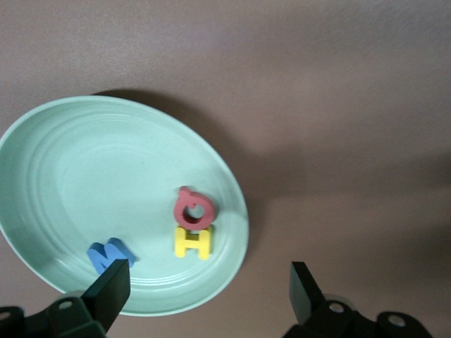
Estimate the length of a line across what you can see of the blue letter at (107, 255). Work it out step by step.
Physical size ≈ 3.6 cm
Edges: (91, 260), (129, 250)
Size in pixels = √((129 − 91)² + (260 − 250)²) = 39 px
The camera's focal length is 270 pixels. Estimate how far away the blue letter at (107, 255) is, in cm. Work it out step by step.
Distance = focal length × physical size / size in pixels = 270 × 3.6 / 39 = 24.9 cm
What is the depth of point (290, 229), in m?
0.23
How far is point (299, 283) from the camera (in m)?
0.13
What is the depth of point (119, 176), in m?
0.22
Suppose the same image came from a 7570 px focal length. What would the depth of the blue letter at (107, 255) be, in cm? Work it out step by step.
Distance = focal length × physical size / size in pixels = 7570 × 3.6 / 39 = 698.8 cm
